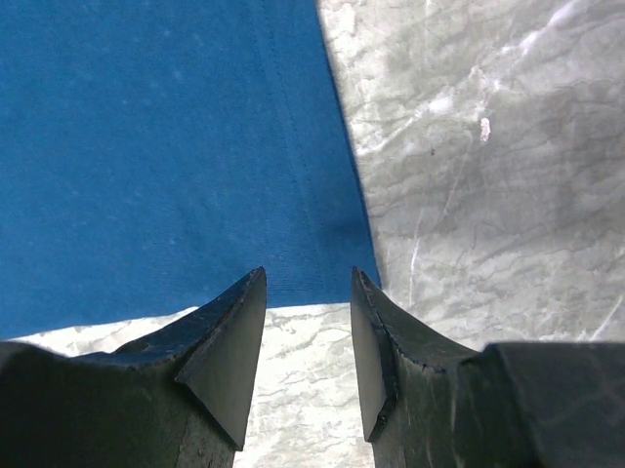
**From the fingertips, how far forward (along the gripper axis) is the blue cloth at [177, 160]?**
That'd be 5.3 cm.

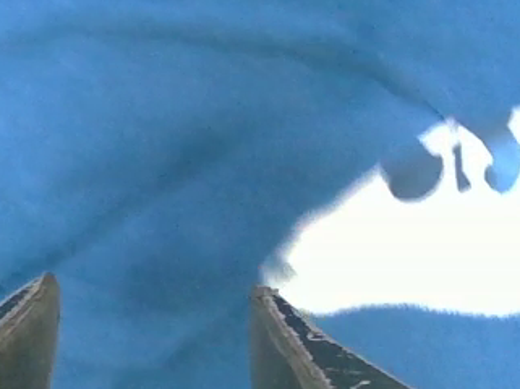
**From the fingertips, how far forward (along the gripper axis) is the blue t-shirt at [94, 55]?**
That'd be 10.8 cm.

